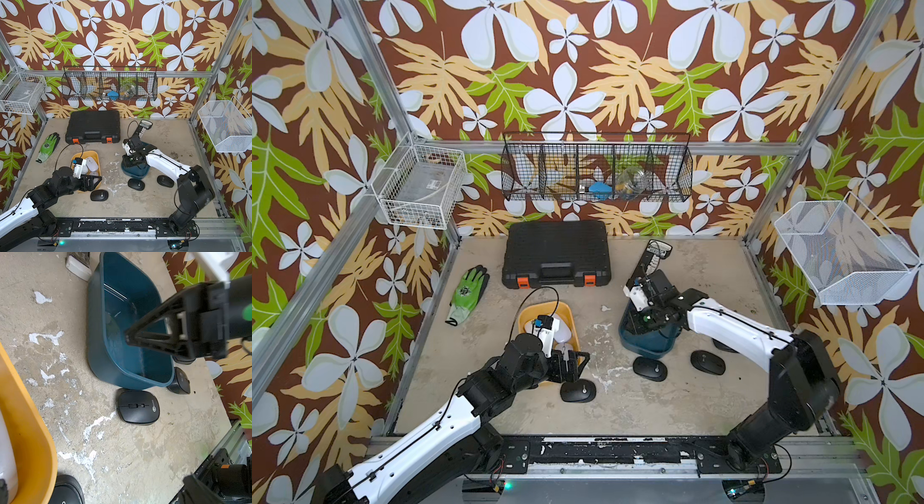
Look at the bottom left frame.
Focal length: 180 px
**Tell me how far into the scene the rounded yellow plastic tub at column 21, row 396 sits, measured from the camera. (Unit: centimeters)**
15.3 cm

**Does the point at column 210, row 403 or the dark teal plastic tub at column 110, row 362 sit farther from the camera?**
the point at column 210, row 403

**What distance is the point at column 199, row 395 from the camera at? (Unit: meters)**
0.556 m

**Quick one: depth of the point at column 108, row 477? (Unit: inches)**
10.3 in

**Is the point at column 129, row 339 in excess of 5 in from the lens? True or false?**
true

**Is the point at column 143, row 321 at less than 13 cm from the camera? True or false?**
false

